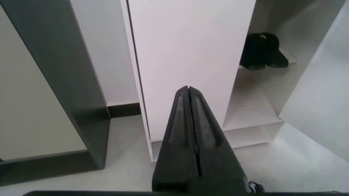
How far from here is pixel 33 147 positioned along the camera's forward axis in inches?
18.27

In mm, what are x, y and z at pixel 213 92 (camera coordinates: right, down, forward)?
(98, -19, 446)

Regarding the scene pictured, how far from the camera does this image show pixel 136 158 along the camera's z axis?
2.056 ft

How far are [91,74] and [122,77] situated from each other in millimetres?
108

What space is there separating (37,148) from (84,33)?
0.353 m

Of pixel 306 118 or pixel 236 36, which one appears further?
pixel 306 118

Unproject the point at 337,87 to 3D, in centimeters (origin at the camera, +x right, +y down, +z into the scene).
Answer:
(39.1, -3.1, 42.2)

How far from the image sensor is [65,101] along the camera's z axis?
0.394 m

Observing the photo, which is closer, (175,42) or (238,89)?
(175,42)

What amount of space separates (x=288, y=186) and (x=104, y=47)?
741mm

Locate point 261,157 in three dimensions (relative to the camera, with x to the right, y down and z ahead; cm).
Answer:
(31.2, 20.3, 63.3)

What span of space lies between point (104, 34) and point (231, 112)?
48.5cm

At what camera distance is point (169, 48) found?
1.141ft

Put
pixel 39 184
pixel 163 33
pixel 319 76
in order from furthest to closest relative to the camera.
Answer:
pixel 39 184 > pixel 319 76 > pixel 163 33

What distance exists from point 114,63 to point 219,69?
0.382m

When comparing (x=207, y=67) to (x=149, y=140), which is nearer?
(x=207, y=67)

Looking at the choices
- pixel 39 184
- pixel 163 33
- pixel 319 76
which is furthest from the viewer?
pixel 39 184

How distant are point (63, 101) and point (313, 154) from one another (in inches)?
32.09

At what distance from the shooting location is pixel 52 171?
1.826 ft

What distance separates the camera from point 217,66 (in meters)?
0.394

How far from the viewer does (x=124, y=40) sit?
575 millimetres

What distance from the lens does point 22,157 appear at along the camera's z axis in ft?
1.578

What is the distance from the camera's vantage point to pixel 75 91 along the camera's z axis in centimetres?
45.4
